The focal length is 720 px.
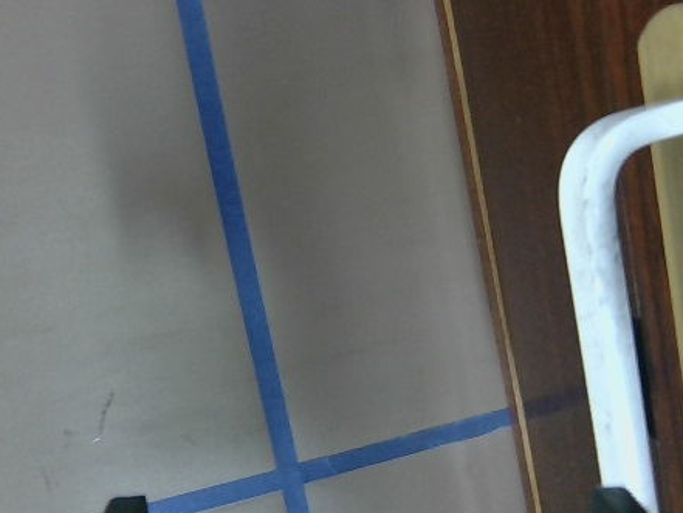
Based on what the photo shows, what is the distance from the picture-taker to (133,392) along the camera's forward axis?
305 millimetres

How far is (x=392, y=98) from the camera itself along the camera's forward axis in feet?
1.02

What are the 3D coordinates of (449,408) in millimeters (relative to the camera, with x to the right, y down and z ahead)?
(50, 71, 337)

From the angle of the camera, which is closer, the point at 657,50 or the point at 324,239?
the point at 657,50

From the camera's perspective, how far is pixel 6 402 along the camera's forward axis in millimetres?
294

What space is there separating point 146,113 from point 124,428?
0.13 m

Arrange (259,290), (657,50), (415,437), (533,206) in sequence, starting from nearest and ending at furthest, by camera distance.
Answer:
(657,50) → (533,206) → (259,290) → (415,437)

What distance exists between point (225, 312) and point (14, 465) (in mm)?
109

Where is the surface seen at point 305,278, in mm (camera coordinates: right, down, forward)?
(-16, 10, 314)

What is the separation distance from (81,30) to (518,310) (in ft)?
0.69

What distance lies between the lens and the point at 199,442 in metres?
0.31

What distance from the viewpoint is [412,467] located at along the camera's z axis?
33.7 centimetres

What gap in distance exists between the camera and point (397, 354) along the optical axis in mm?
328

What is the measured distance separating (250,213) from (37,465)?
0.14m

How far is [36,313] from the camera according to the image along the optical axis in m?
0.29

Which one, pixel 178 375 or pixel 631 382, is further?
pixel 178 375

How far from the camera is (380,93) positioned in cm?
31.0

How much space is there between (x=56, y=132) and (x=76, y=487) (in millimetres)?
151

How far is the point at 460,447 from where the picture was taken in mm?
341

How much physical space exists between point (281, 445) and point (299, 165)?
125 millimetres

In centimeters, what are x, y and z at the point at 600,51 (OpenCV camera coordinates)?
(7.3, -5.8, 20.5)

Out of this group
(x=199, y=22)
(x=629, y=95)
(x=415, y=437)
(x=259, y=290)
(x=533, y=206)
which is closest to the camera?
(x=629, y=95)

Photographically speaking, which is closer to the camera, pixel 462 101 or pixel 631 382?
pixel 631 382
